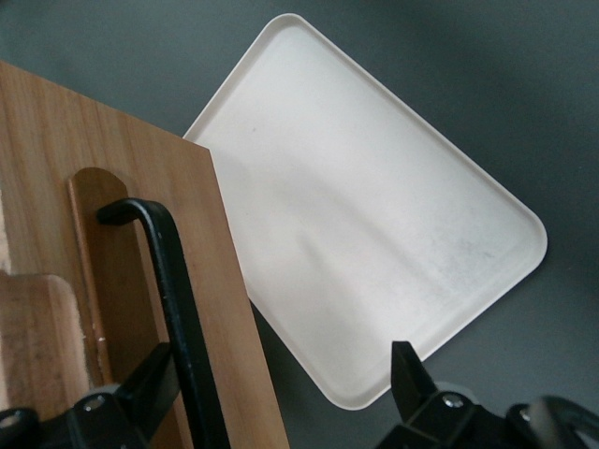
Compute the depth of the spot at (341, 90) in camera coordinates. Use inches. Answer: About 15.5 inches.
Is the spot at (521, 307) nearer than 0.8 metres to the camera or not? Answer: Yes.
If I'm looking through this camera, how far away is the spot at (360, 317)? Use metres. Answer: About 0.378 metres.
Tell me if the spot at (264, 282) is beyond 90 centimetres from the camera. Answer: No.
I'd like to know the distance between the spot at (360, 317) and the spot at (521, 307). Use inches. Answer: About 5.9 inches.
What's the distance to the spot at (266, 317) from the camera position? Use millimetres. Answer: About 421 millimetres.
